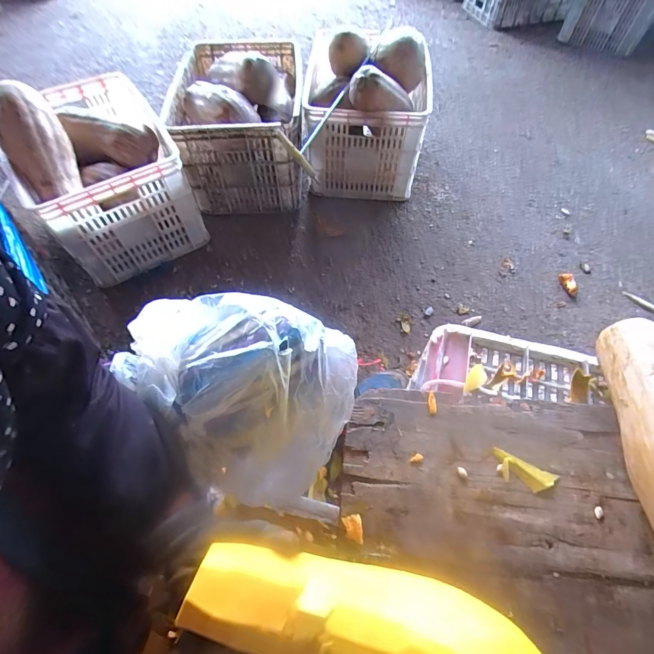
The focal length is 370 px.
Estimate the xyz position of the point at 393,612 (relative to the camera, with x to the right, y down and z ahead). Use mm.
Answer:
(51, 217, 279)

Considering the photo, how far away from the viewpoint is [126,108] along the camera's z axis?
107.1 centimetres

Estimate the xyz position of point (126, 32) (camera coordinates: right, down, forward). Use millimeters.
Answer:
(-966, -1414, 1765)

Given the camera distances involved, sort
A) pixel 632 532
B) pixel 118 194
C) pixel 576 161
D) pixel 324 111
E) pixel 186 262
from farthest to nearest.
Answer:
pixel 576 161
pixel 186 262
pixel 324 111
pixel 118 194
pixel 632 532

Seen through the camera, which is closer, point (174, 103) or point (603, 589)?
point (603, 589)

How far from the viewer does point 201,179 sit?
3.441 feet

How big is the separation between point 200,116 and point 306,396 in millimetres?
926

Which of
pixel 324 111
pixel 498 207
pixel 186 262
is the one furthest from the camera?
pixel 498 207

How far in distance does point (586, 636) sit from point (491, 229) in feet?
3.471

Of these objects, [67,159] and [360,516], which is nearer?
[360,516]

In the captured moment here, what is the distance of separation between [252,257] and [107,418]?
2.745 ft

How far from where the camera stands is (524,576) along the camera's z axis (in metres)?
0.384

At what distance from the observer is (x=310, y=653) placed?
26.6 centimetres

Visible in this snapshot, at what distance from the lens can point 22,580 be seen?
29.3 cm

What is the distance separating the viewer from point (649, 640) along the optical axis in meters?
0.357

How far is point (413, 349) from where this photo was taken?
0.931 m

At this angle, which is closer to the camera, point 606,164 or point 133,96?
point 133,96

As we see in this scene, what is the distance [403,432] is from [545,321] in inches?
29.26

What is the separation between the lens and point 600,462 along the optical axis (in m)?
0.441

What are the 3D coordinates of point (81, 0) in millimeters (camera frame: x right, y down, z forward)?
(-1290, -1713, 1928)

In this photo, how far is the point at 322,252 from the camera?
1.093 m

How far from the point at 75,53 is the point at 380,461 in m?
2.258

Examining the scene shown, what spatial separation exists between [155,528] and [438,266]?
95.2cm
